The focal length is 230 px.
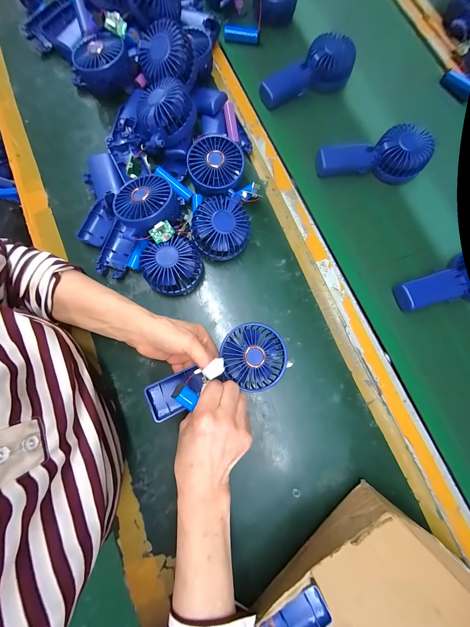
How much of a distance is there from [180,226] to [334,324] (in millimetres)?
278

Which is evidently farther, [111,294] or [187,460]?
[111,294]

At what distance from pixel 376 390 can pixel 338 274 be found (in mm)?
180

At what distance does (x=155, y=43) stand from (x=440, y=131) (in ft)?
1.965

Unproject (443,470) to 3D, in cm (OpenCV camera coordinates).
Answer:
(28.7, 21.7, 31.4)

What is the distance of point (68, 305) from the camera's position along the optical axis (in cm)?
28.2

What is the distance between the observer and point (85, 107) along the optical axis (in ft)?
1.412

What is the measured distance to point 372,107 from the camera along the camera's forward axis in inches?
23.10

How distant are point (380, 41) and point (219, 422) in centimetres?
86.0

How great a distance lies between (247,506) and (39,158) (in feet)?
2.127

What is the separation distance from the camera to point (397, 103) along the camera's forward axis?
0.550 meters

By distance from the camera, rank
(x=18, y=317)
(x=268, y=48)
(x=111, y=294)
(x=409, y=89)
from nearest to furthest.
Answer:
(x=18, y=317)
(x=111, y=294)
(x=268, y=48)
(x=409, y=89)

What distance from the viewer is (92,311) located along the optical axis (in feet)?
0.903

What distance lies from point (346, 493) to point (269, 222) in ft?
1.331

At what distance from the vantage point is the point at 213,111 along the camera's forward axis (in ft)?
1.268

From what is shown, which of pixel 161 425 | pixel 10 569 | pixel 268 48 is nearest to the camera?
pixel 10 569

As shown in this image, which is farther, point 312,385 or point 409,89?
point 409,89

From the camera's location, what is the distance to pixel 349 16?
1.777ft

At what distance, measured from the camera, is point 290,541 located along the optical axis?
0.960ft

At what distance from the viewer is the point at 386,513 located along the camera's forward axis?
0.816ft

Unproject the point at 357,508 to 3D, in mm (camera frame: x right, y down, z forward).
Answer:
(146, 233, 272)

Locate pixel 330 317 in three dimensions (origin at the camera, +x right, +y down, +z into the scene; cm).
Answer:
(14.4, 0.6, 34.5)

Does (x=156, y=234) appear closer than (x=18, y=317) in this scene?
No
